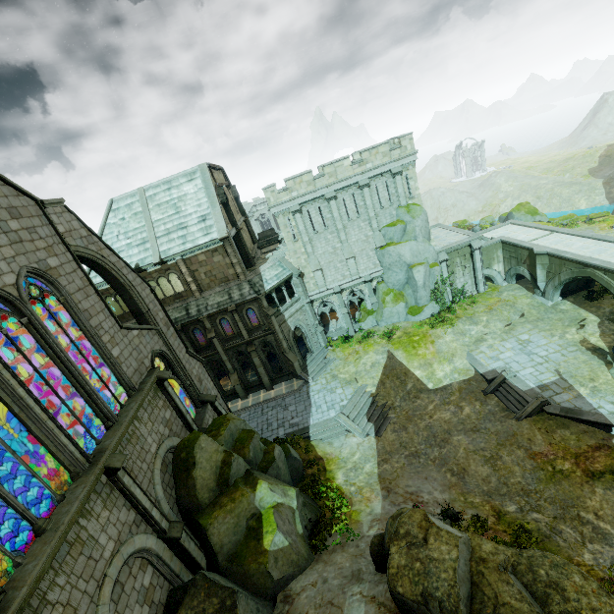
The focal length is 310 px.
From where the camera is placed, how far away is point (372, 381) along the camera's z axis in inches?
1045

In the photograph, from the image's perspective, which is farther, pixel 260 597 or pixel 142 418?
pixel 142 418

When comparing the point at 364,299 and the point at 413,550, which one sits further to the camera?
the point at 364,299

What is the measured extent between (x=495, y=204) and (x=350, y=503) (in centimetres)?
7860

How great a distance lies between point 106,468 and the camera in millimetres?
11468

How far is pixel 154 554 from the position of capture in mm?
12557

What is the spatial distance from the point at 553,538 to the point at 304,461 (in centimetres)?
1389

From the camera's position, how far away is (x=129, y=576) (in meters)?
11.4

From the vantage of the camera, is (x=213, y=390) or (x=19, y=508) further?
(x=213, y=390)

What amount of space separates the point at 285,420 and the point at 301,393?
10.6 feet

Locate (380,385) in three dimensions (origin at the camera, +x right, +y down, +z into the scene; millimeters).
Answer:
(6137, 6546, 26128)

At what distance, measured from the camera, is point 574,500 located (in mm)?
15767

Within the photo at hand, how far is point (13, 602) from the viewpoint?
7.60 meters

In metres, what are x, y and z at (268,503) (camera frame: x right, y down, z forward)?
(-1.83, 9.39, 15.00)

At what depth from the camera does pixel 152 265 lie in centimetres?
2641

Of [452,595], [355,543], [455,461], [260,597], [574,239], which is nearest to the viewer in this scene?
[452,595]

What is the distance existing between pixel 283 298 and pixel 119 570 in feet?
83.6

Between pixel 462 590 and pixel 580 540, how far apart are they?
34.7 ft

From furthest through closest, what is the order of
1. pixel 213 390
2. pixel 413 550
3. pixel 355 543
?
pixel 213 390
pixel 355 543
pixel 413 550

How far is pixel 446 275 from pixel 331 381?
15810mm

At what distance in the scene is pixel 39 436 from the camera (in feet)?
33.6

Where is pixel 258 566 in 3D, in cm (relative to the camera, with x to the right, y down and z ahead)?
(-196, 1052, 1273)

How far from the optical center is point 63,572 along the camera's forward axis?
360 inches
